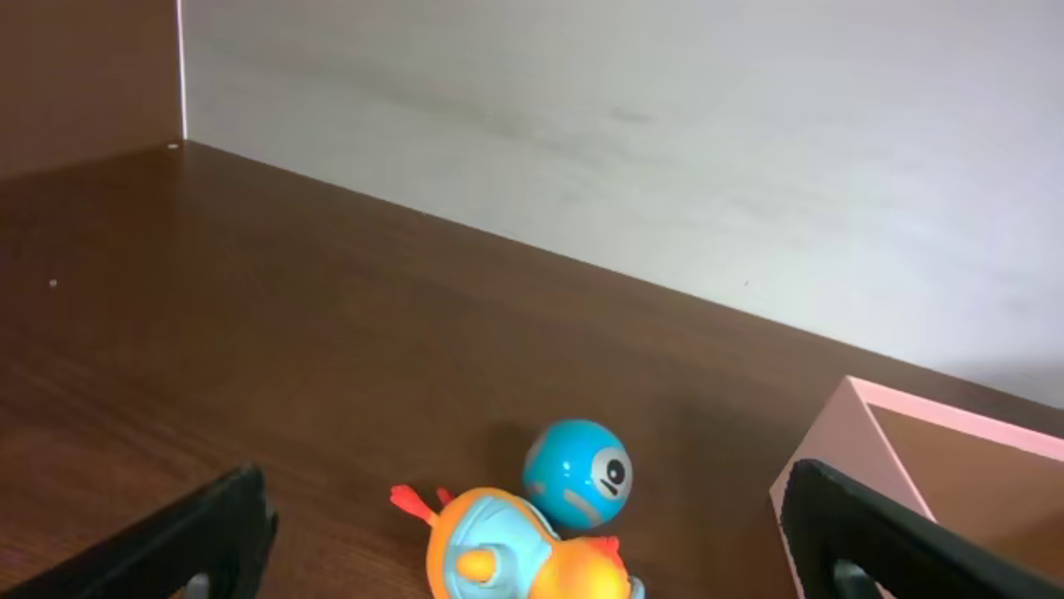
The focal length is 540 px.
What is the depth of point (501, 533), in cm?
22.7
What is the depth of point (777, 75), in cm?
51.6
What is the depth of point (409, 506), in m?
0.284
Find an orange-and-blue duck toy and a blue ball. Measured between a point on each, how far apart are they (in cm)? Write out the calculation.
Orange-and-blue duck toy: at (501, 558), depth ~ 22.0 cm
Blue ball: at (577, 465), depth ~ 27.2 cm
Gap across the image ~ 4.2 cm
Depth gap = 27.2 - 22.0 = 5.2 cm
Straight-line distance = sqrt(gap across the image**2 + depth gap**2) = sqrt(4.2**2 + 5.2**2) = 6.7 cm
